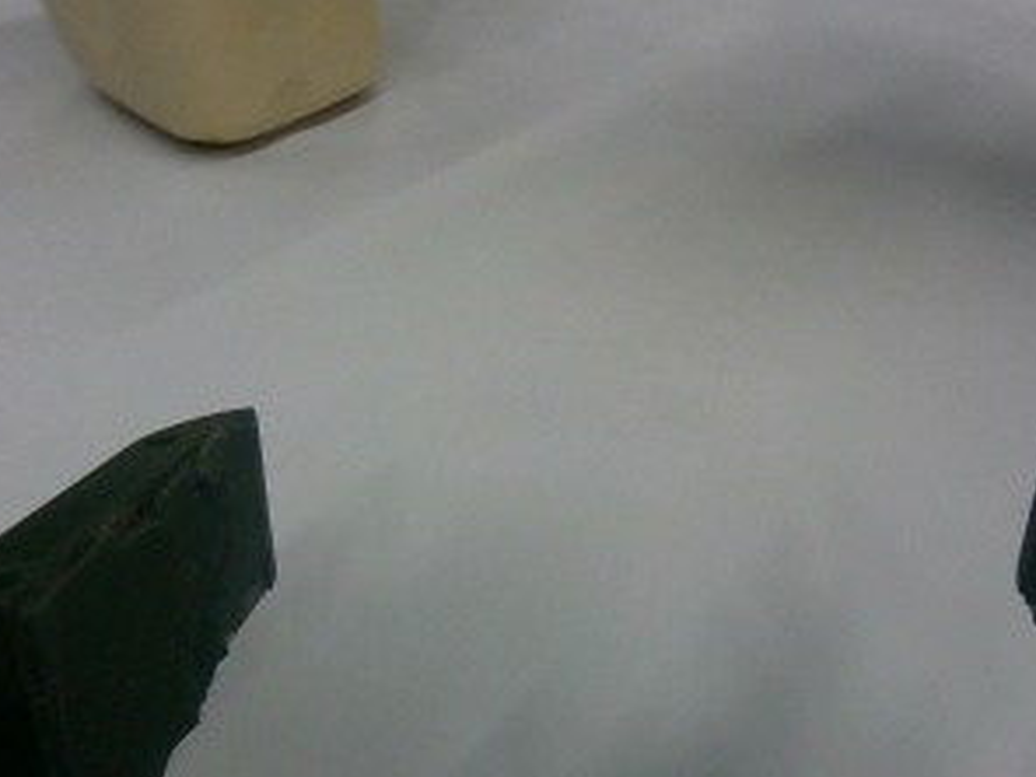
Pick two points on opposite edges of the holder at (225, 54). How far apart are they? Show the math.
Real size ~ 9.2 cm
Edges: (82, 70), (379, 70)
Size in the image = 379 - 82 = 297 px
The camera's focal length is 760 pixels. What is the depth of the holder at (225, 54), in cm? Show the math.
Distance from the camera = focal length * real size / size in the image = 760 * 9.2 / 297 = 23.5 cm
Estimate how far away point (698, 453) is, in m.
0.18
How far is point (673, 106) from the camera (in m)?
0.29
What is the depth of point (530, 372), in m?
0.20
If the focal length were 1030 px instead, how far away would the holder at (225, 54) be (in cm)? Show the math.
Distance from the camera = focal length * real size / size in the image = 1030 * 9.2 / 297 = 31.9 cm
